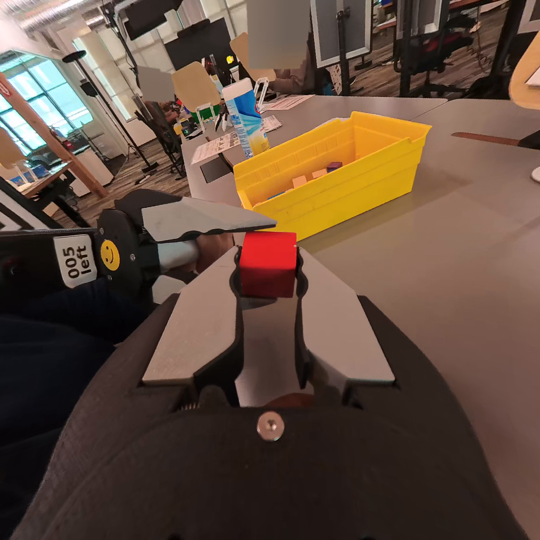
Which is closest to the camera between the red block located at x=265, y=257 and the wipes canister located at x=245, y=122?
The red block, by the look of it.
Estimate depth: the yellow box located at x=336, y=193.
I'd say 35.0 cm.
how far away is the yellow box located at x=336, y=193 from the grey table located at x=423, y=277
17.1 cm or so.
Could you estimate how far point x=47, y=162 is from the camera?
419.9 cm.
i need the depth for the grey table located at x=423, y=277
28.0 cm from the camera.
